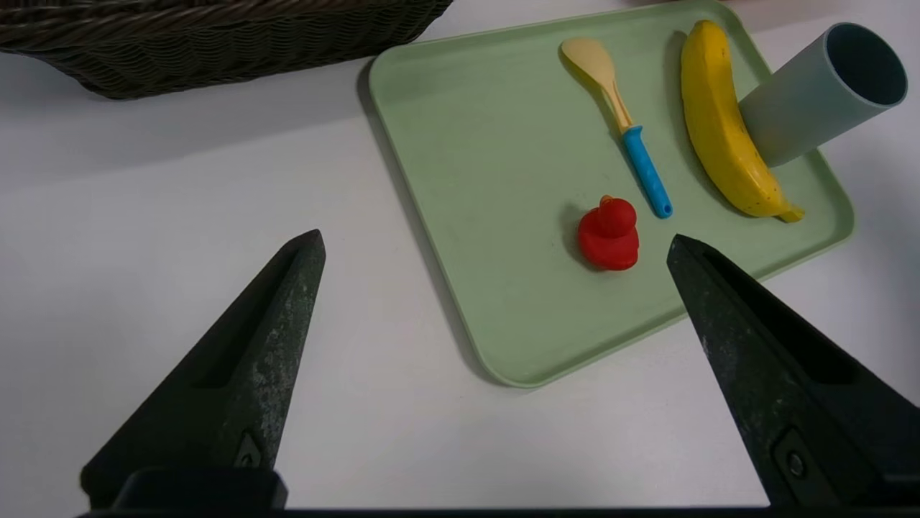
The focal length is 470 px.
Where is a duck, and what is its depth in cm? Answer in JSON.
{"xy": [608, 233], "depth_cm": 32.4}
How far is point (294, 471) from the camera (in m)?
0.262
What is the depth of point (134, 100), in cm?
30.4
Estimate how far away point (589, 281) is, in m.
0.341
